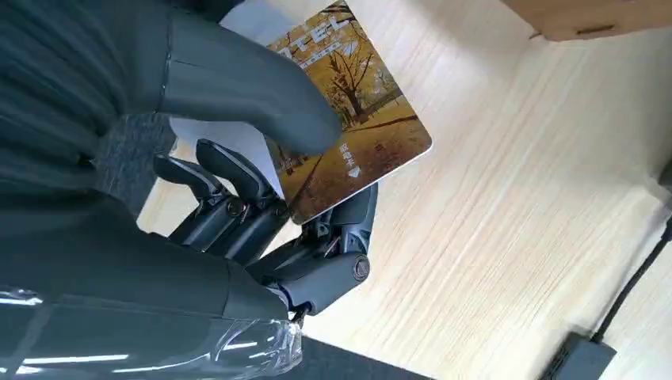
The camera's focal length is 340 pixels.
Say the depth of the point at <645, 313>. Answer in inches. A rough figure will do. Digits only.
14
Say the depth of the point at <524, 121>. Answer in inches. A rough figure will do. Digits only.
10
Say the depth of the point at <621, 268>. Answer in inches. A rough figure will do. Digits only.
13
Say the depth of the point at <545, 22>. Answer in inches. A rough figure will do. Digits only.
9
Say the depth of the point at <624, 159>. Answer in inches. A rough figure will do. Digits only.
11
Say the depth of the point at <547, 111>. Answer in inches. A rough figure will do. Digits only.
10
